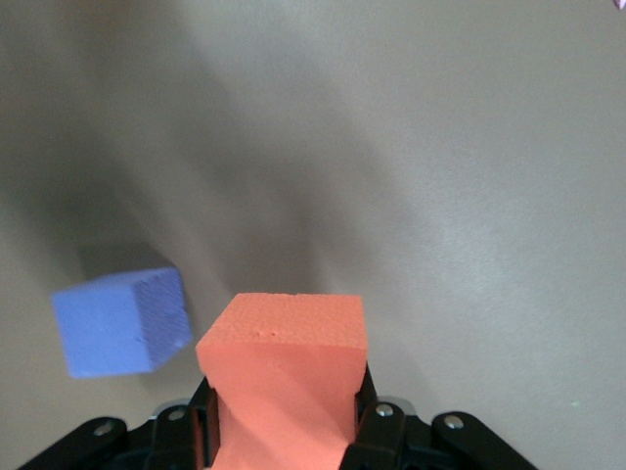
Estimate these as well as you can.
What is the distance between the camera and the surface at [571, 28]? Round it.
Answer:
23 centimetres or so.
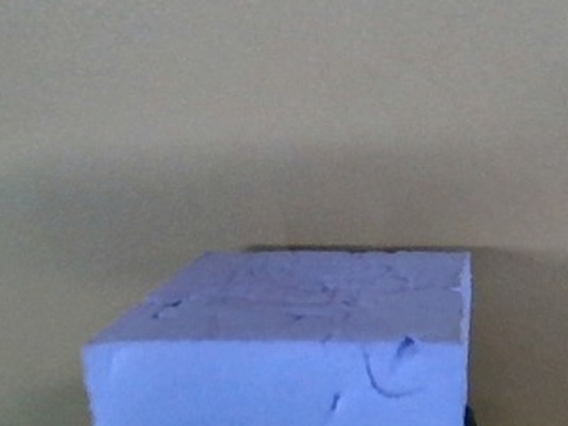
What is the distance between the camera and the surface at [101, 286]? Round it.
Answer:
20 centimetres or so.
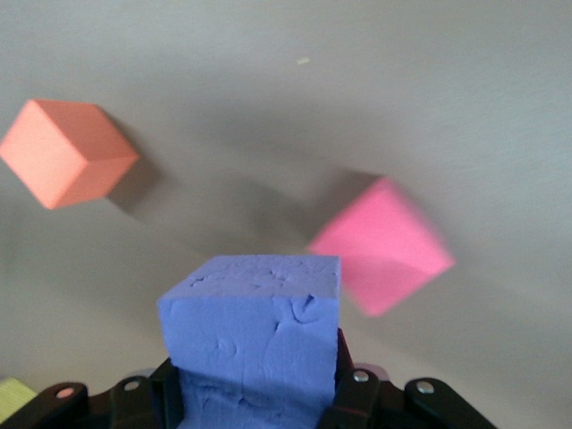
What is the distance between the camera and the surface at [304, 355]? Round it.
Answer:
12 centimetres or so.
